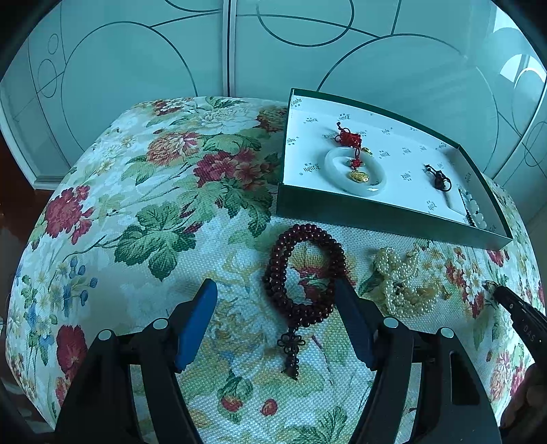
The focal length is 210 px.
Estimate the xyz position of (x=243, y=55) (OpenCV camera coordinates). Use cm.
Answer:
(-5.4, -29.2, 26.0)

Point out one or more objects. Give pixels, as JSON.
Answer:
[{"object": "dark red bead bracelet", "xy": [304, 270]}]

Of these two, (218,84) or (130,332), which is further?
(218,84)

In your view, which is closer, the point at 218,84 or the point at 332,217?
the point at 332,217

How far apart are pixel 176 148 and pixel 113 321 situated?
188 mm

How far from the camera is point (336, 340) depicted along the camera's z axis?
117mm

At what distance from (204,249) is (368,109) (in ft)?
0.963

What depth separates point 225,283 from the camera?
0.433 feet

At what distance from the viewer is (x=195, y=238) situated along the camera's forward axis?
148mm

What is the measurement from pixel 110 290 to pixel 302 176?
0.194m

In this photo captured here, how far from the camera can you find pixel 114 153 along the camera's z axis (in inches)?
7.90

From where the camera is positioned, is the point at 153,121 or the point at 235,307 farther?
the point at 153,121

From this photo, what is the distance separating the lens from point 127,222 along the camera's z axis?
0.491 ft

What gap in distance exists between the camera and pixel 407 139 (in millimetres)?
273

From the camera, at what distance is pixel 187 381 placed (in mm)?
93

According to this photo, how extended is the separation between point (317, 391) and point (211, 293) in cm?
8.9

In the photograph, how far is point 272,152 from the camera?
0.688 ft

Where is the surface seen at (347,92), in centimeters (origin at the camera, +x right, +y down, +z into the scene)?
(12.7, -24.0, 29.6)
